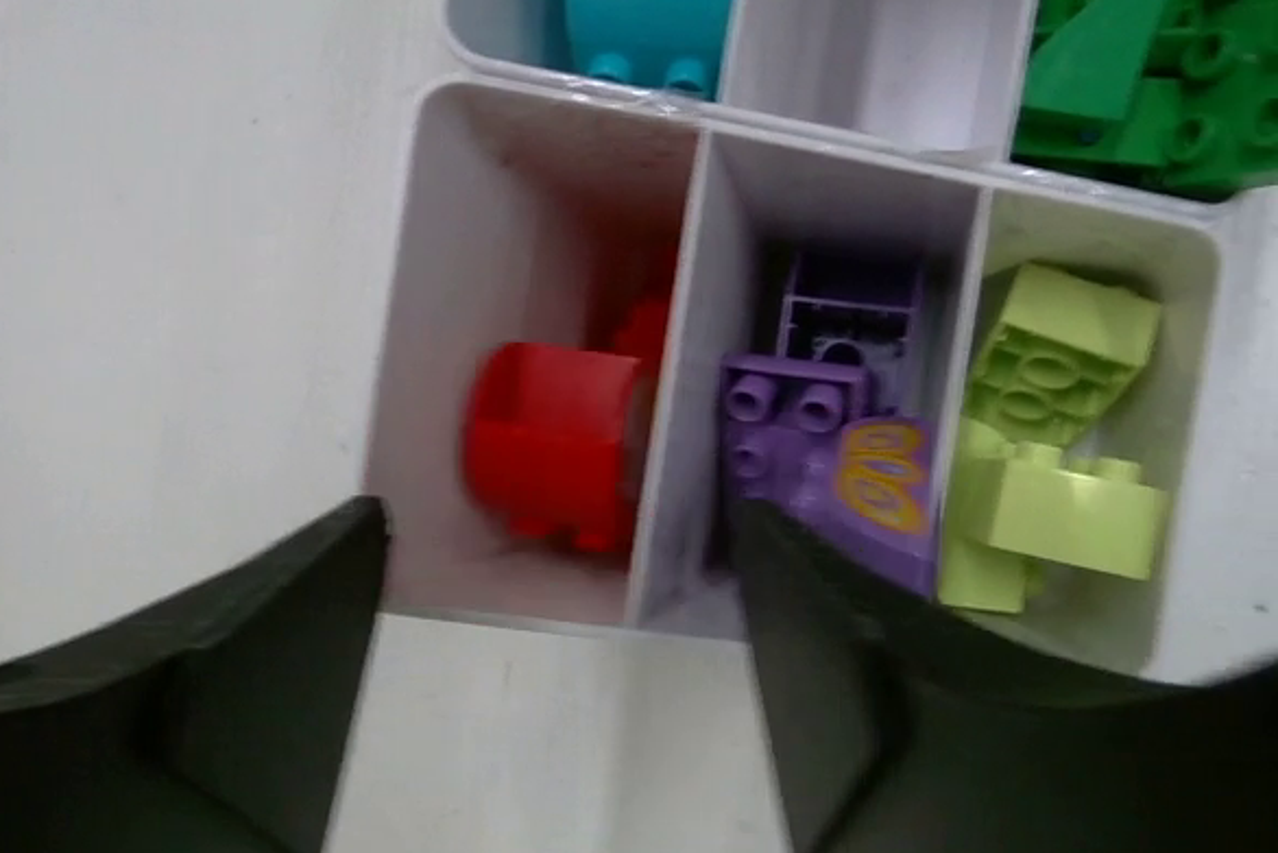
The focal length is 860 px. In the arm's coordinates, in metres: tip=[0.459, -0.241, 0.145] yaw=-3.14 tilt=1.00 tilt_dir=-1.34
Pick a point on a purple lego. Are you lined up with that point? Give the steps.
Purple lego: at (849, 313)
Where the gripper would land if lowered vertically: (611, 510)
Offset right in the picture ≈ 0.047 m
Offset up in the picture ≈ 0.047 m
Picture right, in the arm's axes = (cos(yaw), sin(yaw)) = (cos(-3.14), sin(-3.14)) = (-1.000, -0.002)
Picture up, in the arm's axes = (-sin(yaw), cos(yaw)) = (0.002, -1.000)
Move = offset right · picture right + offset up · picture up = 0.047 · (-1.000, -0.002) + 0.047 · (0.002, -1.000) = (-0.047, -0.047) m
Goal = tip + move = (0.459, -0.241) + (-0.047, -0.047) = (0.412, -0.288) m
Distance to move = √((-0.047)² + (-0.047)²) = 0.066 m
Lined up (within 0.02 m)? 0.066 ≥ 0.02, so no
